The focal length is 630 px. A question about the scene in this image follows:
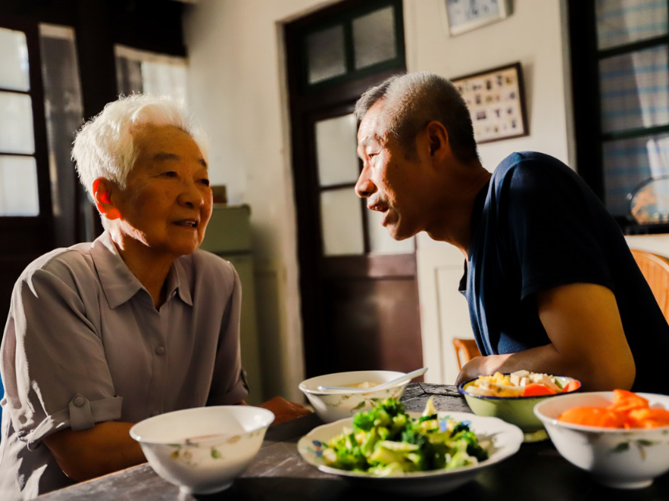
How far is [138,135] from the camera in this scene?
4.64 feet

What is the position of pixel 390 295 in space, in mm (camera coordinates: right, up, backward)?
(355, -285, -3967)

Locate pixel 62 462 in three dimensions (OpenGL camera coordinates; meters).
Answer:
(-0.51, -0.40, -1.16)

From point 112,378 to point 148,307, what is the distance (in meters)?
0.17

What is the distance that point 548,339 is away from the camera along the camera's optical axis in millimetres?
1195

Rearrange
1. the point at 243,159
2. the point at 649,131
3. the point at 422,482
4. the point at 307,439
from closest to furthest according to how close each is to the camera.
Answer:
the point at 422,482 → the point at 307,439 → the point at 649,131 → the point at 243,159

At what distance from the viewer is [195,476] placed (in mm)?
732

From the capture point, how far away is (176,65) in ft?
15.9

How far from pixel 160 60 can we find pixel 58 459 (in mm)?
4067

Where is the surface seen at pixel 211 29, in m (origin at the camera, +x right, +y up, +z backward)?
(-0.93, 1.67, -4.71)

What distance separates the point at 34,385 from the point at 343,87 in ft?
10.6

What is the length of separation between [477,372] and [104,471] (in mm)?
705

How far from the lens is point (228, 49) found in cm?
460

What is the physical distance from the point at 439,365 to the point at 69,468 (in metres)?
2.65

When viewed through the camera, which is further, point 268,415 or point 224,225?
point 224,225

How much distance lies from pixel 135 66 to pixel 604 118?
3197 millimetres

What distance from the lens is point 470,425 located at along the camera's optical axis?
851mm

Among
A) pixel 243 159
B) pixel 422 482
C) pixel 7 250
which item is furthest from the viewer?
pixel 243 159

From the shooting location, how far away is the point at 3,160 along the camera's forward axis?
3834 millimetres

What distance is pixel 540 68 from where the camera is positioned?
3.03 m

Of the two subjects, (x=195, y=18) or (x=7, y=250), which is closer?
(x=7, y=250)

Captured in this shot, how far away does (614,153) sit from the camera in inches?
117

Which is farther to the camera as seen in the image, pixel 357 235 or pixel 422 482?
pixel 357 235
